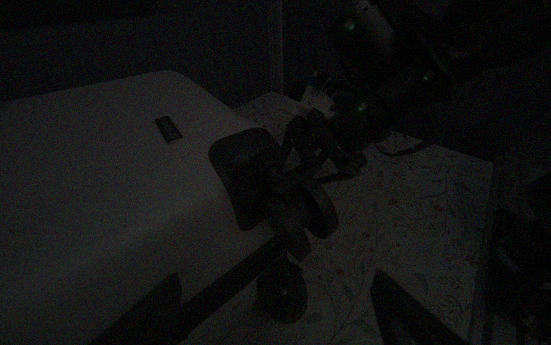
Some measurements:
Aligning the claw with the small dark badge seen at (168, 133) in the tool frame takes 99 mm to the left and 37 mm up.
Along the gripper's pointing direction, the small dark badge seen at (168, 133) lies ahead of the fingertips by 119 mm.
